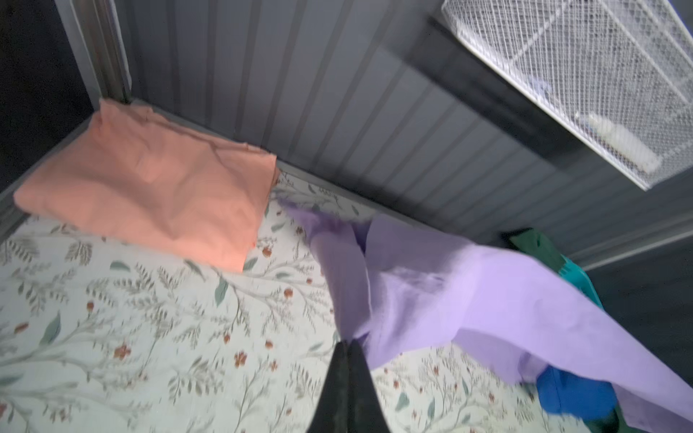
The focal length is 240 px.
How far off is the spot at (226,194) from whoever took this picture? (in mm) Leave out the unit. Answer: 374
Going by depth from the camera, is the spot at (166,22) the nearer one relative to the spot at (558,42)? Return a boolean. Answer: False
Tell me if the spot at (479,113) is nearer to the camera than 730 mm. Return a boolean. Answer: True
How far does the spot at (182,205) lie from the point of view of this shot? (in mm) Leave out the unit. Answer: 341
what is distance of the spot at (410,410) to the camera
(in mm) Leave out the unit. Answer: 390
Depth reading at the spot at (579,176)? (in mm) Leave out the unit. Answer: 506
